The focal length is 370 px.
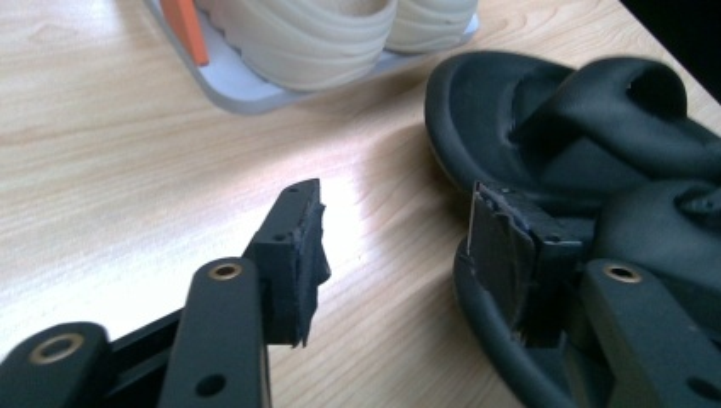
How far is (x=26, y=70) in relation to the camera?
0.178 m

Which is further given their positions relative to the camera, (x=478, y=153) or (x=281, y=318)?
(x=478, y=153)

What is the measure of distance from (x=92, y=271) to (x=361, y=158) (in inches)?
5.65

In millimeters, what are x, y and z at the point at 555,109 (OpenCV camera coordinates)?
(102, -50, 193)

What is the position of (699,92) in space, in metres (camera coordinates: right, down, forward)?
(0.408, -0.134, 0.442)

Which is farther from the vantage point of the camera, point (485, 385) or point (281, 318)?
point (485, 385)

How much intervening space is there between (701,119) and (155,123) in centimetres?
53.5

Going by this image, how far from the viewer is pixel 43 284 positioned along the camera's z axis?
14.4 centimetres

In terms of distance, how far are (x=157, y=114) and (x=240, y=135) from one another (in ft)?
0.139

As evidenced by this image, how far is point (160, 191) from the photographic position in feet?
0.573

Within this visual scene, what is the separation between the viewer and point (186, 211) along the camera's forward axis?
17.5 cm

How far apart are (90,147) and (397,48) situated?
18.9 cm

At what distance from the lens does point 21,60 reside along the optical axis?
0.588ft

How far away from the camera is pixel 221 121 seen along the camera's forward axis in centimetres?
20.2

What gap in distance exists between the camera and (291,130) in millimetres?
216

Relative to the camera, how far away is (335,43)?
18.5 centimetres

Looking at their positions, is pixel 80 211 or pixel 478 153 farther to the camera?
pixel 478 153

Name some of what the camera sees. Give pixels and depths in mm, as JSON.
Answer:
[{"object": "flip-flop", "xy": [596, 128], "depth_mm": 186}]
